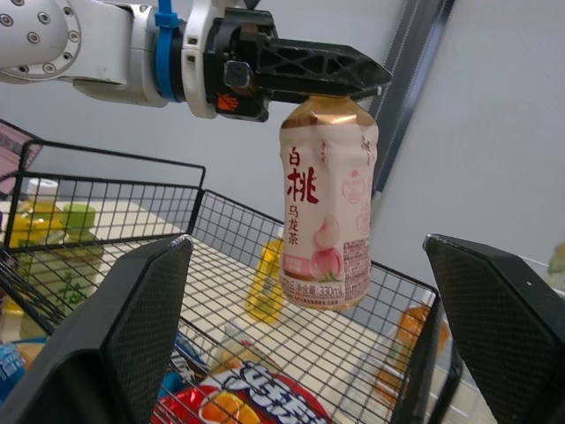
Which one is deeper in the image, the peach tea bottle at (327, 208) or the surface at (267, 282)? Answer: the surface at (267, 282)
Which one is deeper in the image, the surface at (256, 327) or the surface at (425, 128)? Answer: the surface at (425, 128)
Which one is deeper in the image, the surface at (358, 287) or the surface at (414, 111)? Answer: the surface at (414, 111)
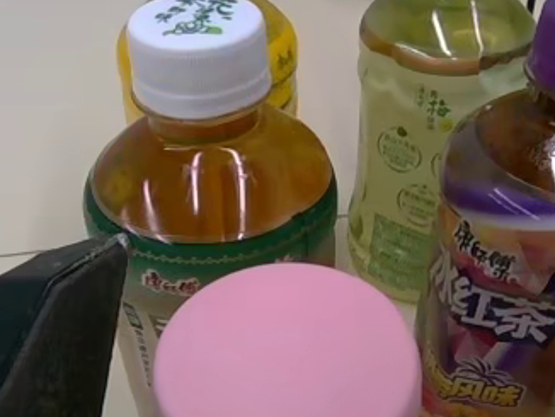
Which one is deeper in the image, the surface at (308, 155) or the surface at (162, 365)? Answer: the surface at (308, 155)
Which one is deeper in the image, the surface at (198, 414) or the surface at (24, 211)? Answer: the surface at (24, 211)
